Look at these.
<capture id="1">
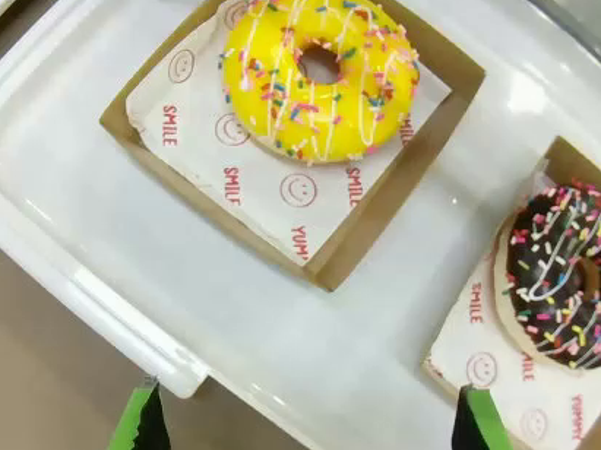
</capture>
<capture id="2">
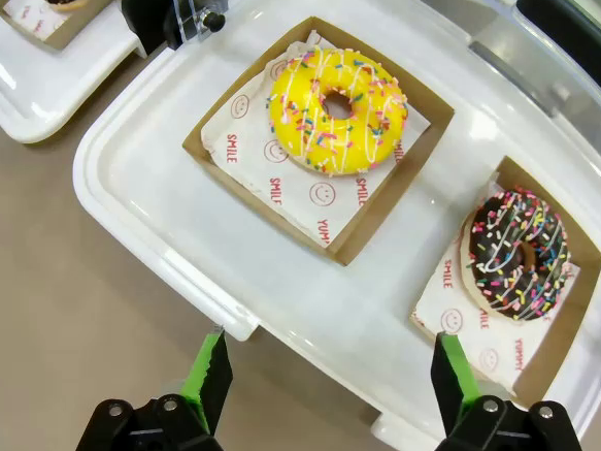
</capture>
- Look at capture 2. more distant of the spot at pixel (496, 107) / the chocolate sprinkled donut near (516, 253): the spot at pixel (496, 107)
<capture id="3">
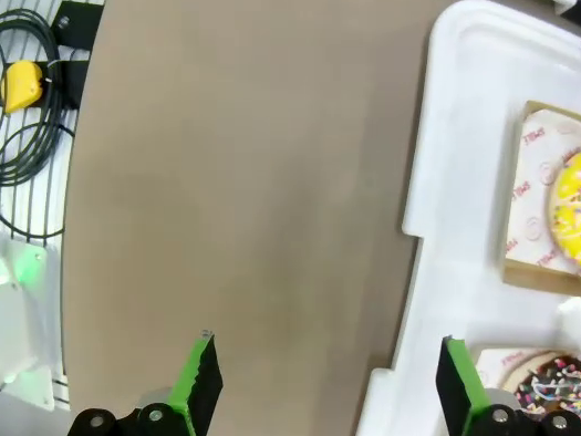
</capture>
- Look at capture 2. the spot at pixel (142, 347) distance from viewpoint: 23.5 cm
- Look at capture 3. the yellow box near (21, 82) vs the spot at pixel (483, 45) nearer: the spot at pixel (483, 45)
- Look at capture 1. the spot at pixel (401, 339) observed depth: 25.2 cm
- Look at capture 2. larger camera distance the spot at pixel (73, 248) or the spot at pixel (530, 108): the spot at pixel (530, 108)
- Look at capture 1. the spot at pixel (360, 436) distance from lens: 24.0 cm
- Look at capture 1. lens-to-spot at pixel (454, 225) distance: 26.8 cm
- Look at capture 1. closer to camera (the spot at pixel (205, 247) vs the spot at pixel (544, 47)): the spot at pixel (205, 247)
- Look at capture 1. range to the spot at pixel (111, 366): 23.5 cm
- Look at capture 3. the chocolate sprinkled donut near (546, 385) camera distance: 24.4 cm
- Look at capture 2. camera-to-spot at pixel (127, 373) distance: 23.0 cm
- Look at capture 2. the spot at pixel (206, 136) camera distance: 24.5 cm
